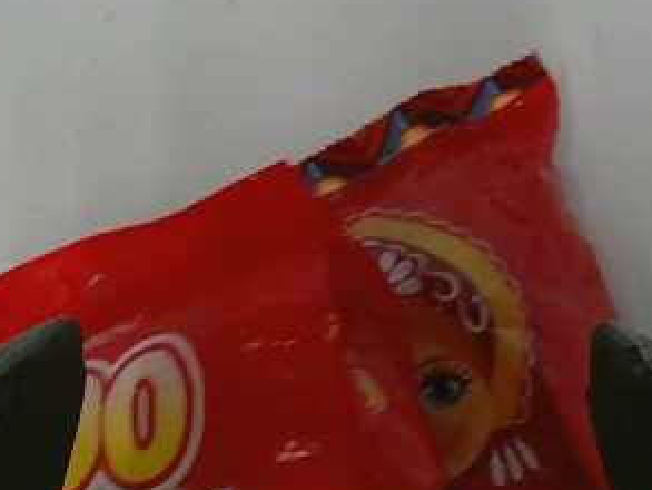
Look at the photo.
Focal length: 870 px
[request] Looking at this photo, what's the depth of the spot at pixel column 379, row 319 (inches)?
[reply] 7.5in
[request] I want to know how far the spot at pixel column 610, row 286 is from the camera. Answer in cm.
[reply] 23.1cm
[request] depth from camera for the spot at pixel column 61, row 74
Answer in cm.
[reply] 31.1cm
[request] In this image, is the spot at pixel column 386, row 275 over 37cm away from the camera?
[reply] No
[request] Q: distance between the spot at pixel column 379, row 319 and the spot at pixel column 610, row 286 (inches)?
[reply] 3.0in
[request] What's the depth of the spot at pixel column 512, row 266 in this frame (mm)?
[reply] 205mm
